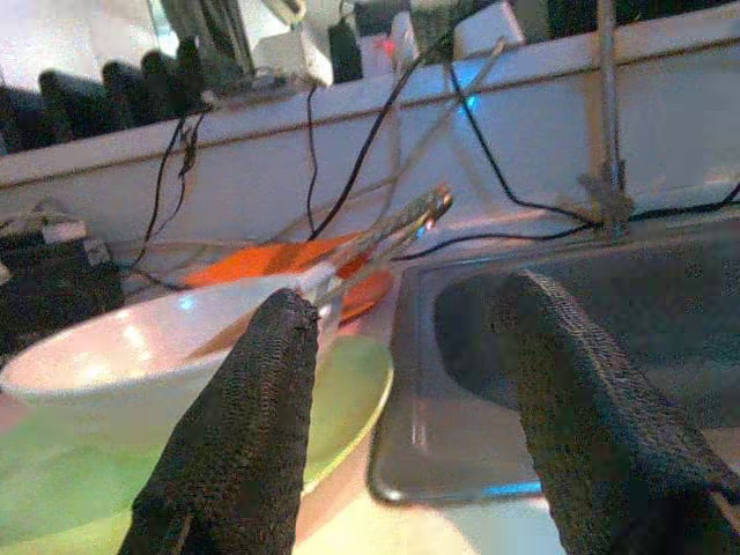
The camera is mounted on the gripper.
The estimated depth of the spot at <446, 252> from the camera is 61 cm.
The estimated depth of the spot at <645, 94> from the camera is 55 cm.
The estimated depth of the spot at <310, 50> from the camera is 61 cm.
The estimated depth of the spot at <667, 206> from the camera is 58 cm.
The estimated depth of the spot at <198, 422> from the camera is 7 cm.
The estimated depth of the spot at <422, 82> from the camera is 56 cm.
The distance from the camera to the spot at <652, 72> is 54 cm.
